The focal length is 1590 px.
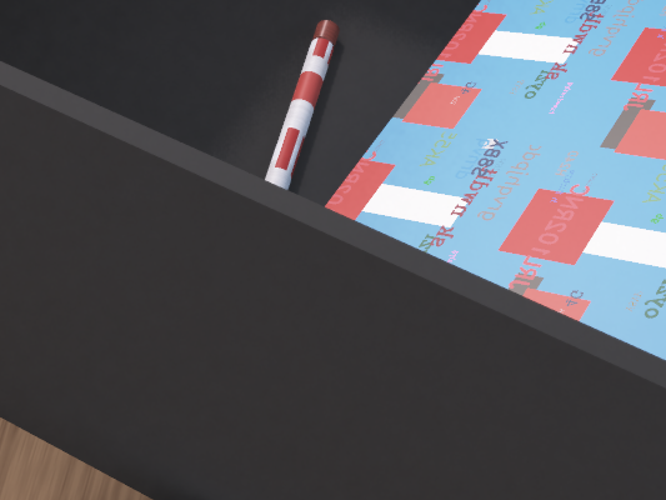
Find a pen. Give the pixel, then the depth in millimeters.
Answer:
(303, 104), 707 millimeters

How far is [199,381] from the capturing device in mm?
507

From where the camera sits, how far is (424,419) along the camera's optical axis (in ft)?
1.462

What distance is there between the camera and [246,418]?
1.666 ft

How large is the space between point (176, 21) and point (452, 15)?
0.431 ft

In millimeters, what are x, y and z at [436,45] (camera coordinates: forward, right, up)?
(742, 49, 96)

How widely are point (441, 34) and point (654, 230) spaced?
0.733 ft

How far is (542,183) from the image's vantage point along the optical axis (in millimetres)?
590

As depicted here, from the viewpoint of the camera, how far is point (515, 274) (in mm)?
560

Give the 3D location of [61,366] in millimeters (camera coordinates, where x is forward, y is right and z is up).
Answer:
(559, -95, -41)

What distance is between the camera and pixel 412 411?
1.463 feet

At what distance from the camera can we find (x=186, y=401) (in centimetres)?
52.4

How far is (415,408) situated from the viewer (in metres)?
0.444

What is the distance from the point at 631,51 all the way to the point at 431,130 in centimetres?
8.5
